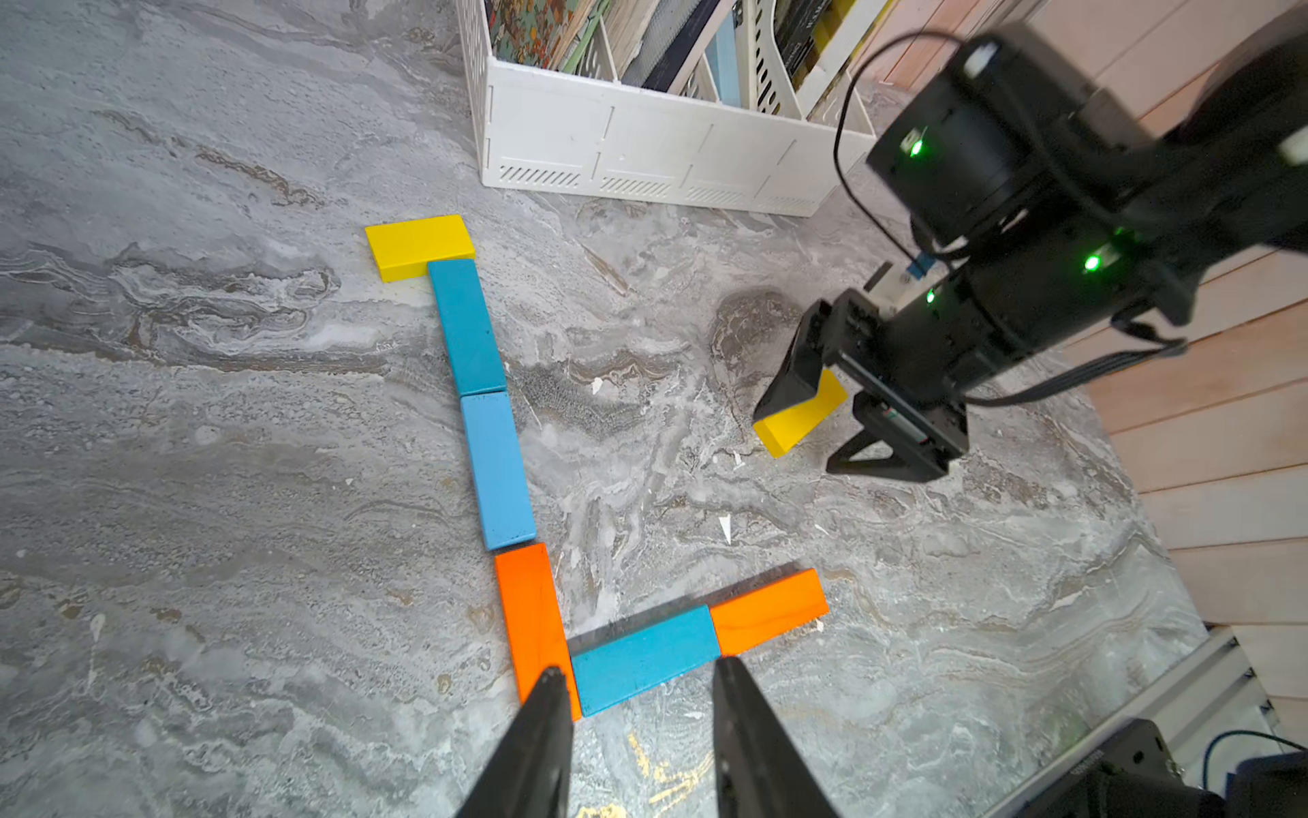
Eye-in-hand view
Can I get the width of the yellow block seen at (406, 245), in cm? 3.4 centimetres.
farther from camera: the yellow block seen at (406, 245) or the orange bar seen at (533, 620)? The yellow block.
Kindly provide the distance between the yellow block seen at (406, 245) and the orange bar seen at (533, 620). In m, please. 0.229 metres.
